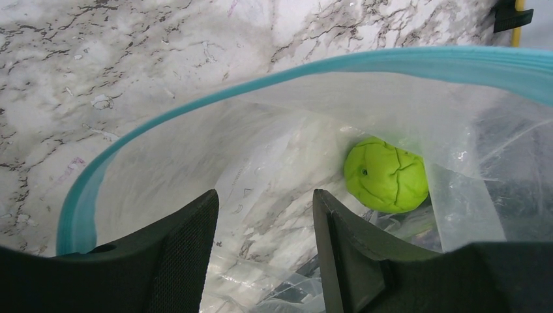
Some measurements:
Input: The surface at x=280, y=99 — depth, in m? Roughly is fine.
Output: 0.19
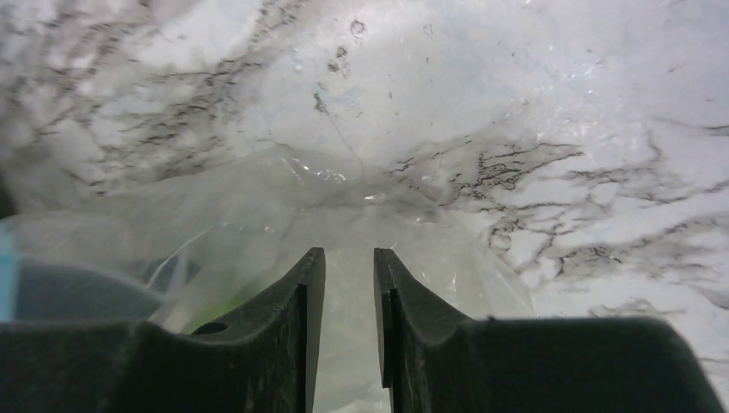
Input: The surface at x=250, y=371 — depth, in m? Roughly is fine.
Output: 0.05
